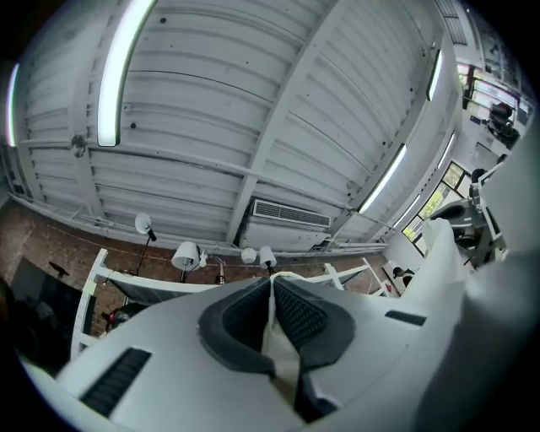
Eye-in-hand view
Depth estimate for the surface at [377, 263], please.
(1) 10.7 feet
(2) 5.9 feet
(1) 10.7 feet

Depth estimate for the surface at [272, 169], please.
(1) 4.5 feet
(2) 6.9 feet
(1) 4.5 feet

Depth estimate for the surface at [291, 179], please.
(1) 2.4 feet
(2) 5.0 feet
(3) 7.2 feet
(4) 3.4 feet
(2) 5.0 feet

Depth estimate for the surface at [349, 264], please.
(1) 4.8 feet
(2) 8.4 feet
(2) 8.4 feet

